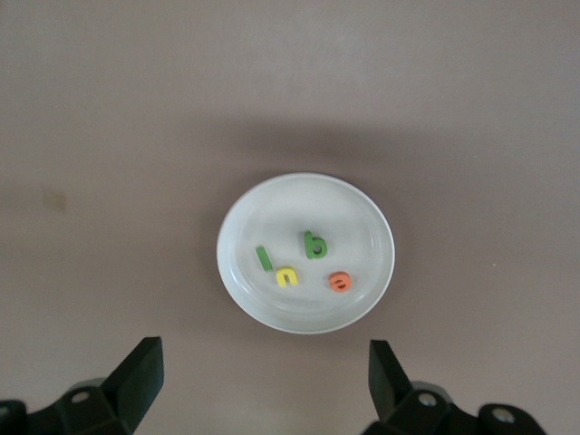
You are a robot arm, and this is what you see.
Estimate the distance from the camera to the spot at pixel (528,249). Answer: Approximately 394 mm.
How distant is the beige plate located at (299,208) from the spot at pixel (160,283)? Answer: Approximately 207 mm.
Tell me how much more distant the spot at pixel (160,283) is than the spot at pixel (561,51). Answer: Approximately 122 mm.
I need to know which of the spot at pixel (45,360) and the beige plate located at (299,208) is farther from the camera. Answer: The spot at pixel (45,360).
If you stretched a string from the spot at pixel (561,51) straight to the spot at pixel (528,249), how long would it be? Answer: Approximately 205 mm.
Would the spot at pixel (369,398) be farther from the viewpoint than the spot at pixel (427,265)? (yes/no) Answer: Yes.
What depth would a depth sensor at the camera report for the spot at pixel (270,270)? Answer: Approximately 418 mm.
Could you work out the distance between the spot at pixel (45,360) and the spot at pixel (427,265)? Answer: Approximately 550 mm.
